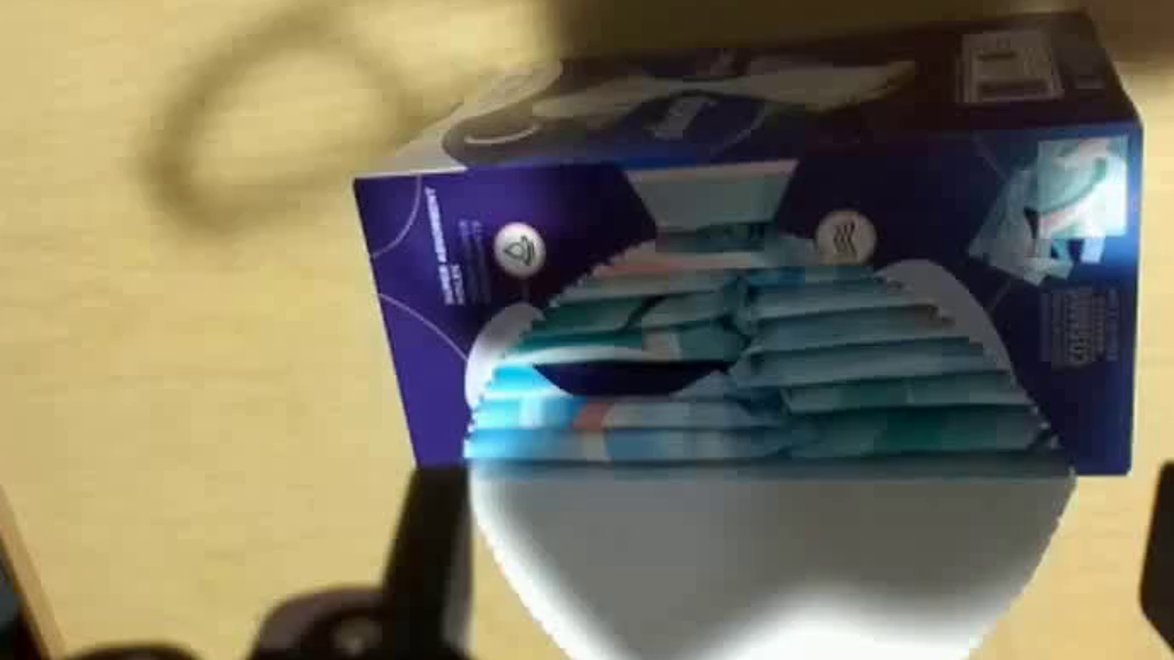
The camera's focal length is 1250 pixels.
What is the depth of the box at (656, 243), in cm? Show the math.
Actual size: about 20.0 cm
Edges: (367, 243), (1139, 243)
Size in pixels = 1139 - 367 = 772 px
Depth = focal length * actual size / size in pixels = 1250 * 20.0 / 772 = 32.4 cm
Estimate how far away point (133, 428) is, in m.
0.602
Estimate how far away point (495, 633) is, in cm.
60.5
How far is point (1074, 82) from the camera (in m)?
0.324
